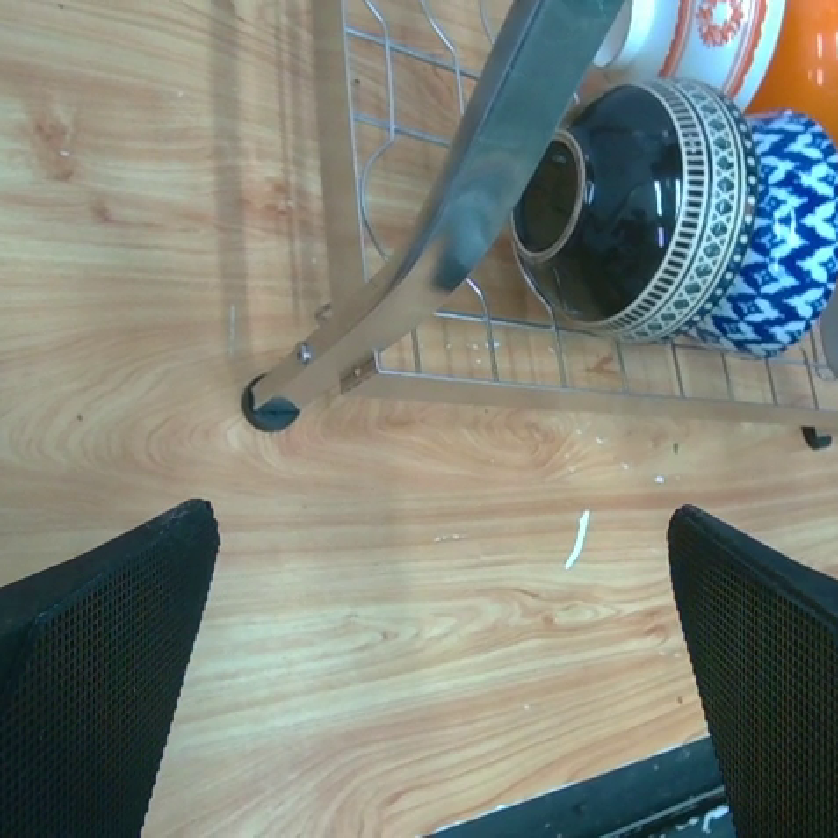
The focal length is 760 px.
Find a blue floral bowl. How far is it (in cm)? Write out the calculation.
Position in the image: (761, 318)
Endpoints: (747, 353), (816, 124)
Size in pixels = √((816 - 747)² + (353 - 124)²) = 239 px
True size ≈ 10.1 cm
Distance from the camera = focal length × true size / size in pixels = 760 × 10.1 / 239 = 32.1 cm
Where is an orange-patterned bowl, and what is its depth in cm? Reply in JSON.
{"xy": [830, 64], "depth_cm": 38.1}
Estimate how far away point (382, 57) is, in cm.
38.8
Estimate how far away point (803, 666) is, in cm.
9.2
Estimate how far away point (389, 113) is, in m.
0.381
